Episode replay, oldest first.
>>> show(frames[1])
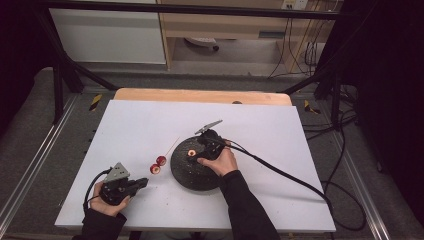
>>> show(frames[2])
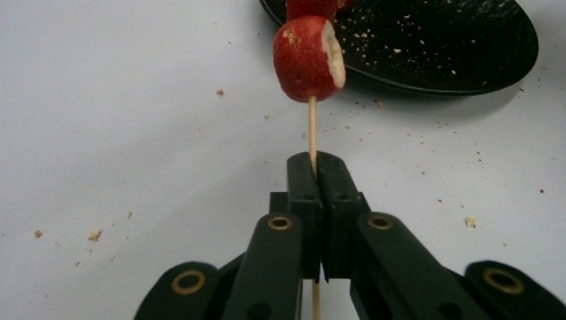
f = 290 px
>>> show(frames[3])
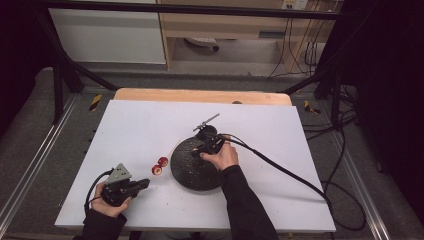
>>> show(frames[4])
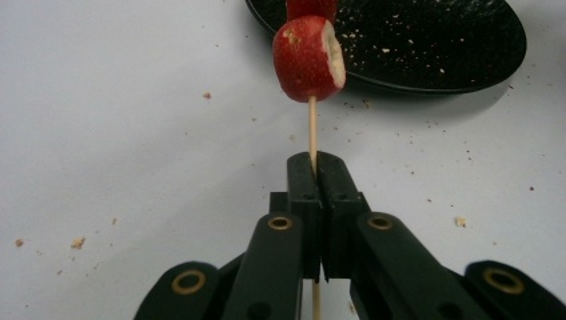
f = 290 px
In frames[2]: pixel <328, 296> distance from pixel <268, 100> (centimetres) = 11.1
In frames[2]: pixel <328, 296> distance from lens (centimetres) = 10.7
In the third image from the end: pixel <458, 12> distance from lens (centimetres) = 23.5
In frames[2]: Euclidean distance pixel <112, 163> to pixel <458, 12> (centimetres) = 27.4
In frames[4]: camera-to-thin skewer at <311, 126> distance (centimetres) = 10.1
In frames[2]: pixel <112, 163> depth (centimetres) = 13.9
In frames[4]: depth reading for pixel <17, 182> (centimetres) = 12.9
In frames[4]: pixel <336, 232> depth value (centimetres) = 7.6
